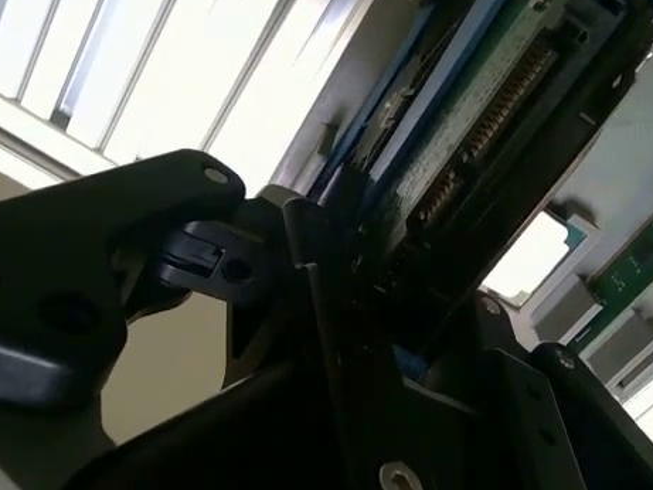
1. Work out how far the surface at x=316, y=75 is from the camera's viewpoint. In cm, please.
24.0 cm
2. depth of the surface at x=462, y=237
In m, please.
0.114 m
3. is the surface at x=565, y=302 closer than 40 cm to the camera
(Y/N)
Y
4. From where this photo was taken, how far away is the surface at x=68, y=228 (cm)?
8.4 cm
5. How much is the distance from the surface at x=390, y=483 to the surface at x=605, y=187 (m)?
0.214 m
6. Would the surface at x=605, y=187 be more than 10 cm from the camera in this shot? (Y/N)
Y
